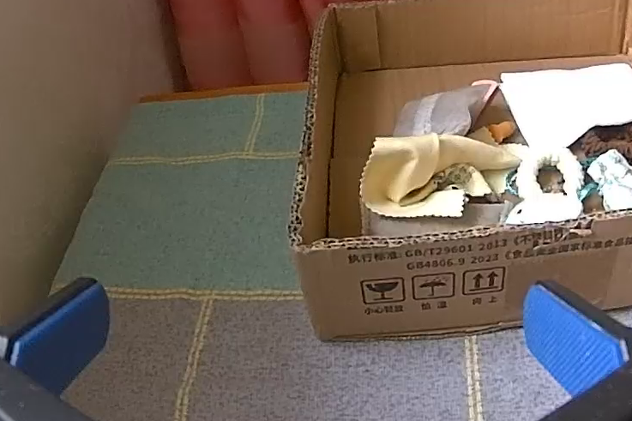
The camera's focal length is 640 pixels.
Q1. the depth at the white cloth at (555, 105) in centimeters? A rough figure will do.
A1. 42

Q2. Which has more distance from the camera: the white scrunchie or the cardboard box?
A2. cardboard box

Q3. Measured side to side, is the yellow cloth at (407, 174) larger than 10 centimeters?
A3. No.

